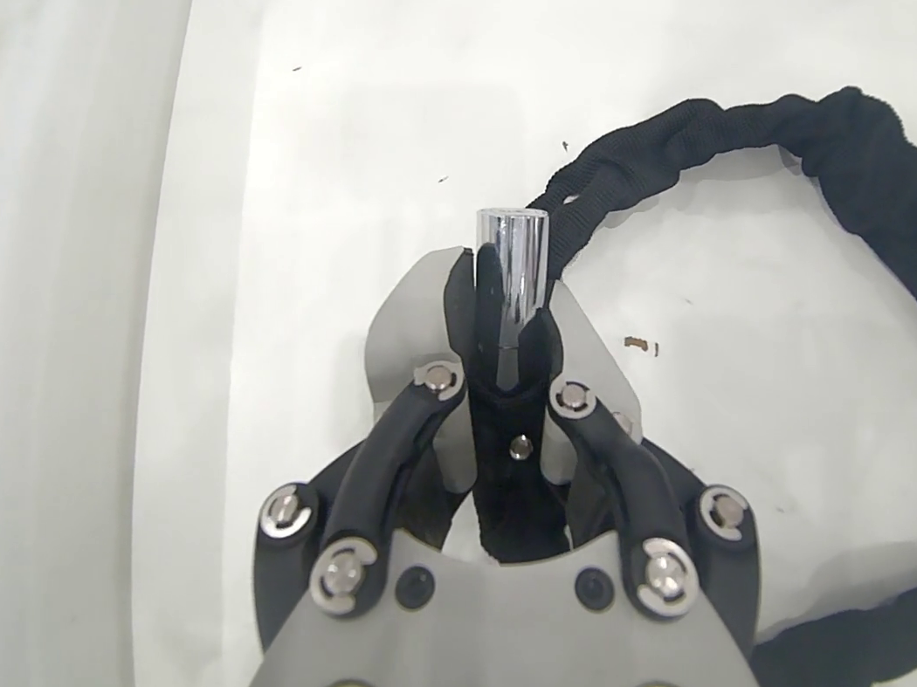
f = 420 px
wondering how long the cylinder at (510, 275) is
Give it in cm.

4.6 centimetres

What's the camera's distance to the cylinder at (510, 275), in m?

0.107 metres

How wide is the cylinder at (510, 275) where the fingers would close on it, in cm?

1.8 centimetres

